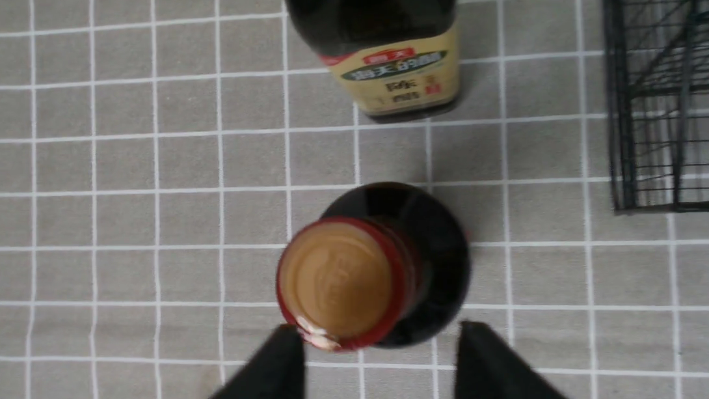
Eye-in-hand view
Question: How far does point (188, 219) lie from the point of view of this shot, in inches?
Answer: Point (188, 219) sits about 16.4 in away.

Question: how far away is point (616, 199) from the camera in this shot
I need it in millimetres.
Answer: Close to 358 mm.

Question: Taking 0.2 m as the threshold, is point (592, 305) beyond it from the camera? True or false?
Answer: true

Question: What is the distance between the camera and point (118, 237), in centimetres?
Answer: Roughly 42.7 cm from the viewpoint.

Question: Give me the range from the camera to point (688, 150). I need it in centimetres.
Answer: It's about 35.4 cm away.

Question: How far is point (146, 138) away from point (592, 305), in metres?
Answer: They're about 0.322 m apart.

